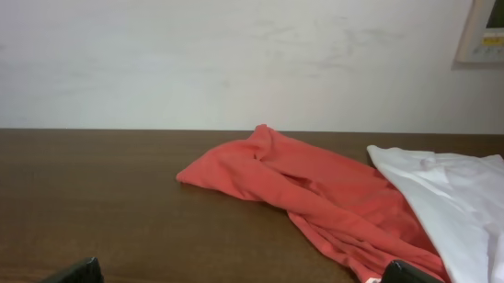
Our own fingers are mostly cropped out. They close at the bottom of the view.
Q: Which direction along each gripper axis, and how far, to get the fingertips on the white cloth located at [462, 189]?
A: 30.6 cm to the right, 13.3 cm down, 29.3 cm forward
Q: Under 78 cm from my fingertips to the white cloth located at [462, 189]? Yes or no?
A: Yes
